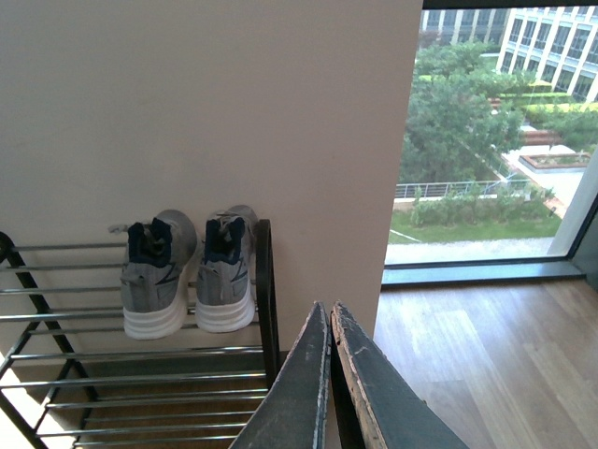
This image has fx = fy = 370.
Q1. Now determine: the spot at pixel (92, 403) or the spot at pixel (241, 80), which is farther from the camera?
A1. The spot at pixel (92, 403)

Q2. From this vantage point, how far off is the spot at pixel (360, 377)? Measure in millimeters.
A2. 71 millimetres

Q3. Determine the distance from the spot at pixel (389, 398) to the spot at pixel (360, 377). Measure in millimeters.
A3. 7 millimetres

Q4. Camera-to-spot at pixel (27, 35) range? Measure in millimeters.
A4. 504 millimetres

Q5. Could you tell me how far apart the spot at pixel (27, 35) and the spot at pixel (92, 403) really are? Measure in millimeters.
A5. 751 millimetres

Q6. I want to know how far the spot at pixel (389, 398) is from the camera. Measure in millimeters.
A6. 65 millimetres

